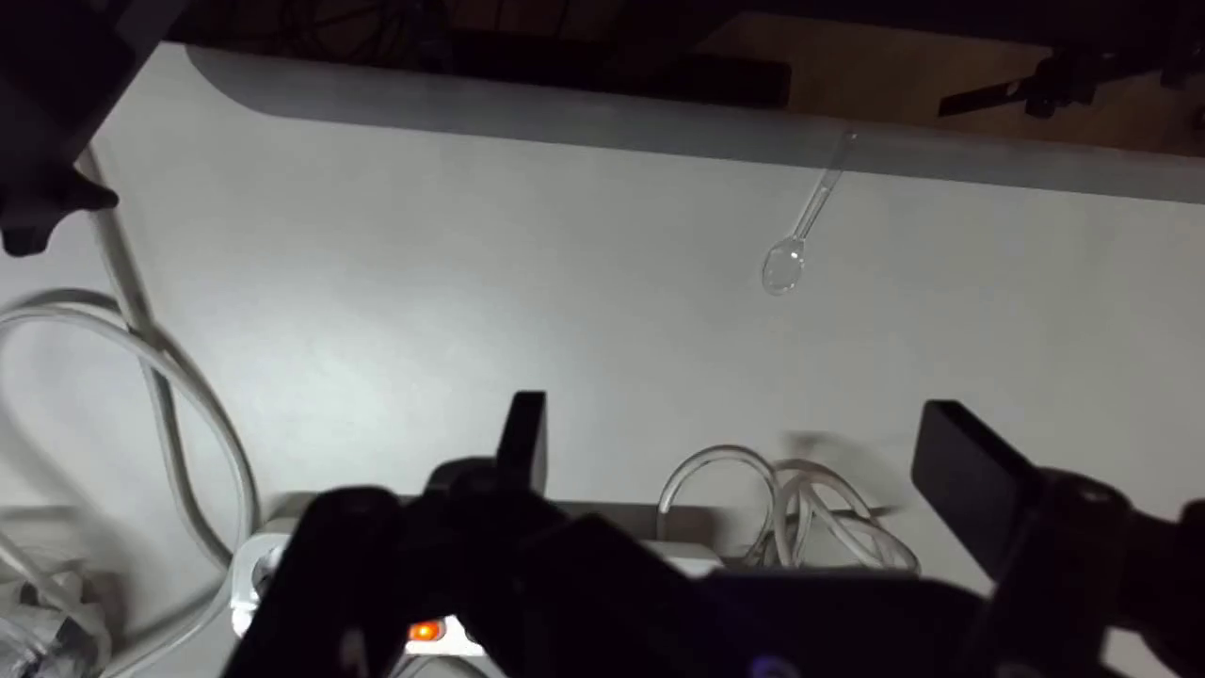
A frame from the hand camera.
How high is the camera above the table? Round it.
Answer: The camera is 17 inches above the table.
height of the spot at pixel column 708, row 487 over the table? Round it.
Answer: Relative to the table, the height of the spot at pixel column 708, row 487 is 0 inches.
